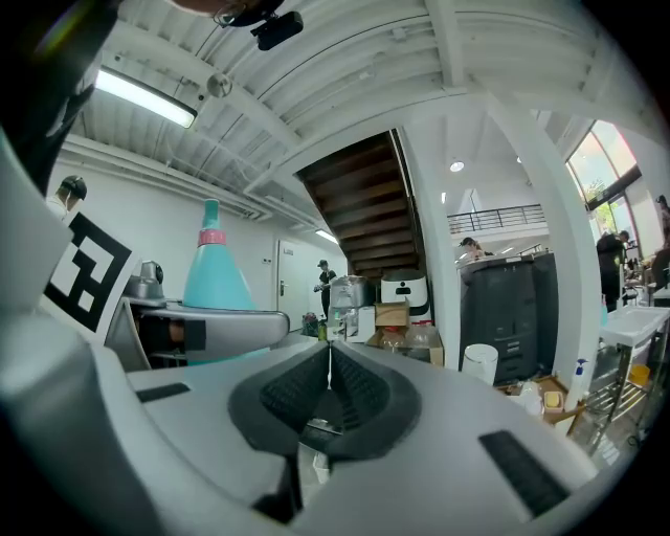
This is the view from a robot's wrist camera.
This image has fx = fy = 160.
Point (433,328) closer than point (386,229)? Yep.
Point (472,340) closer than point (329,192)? Yep.
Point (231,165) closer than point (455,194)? Yep.
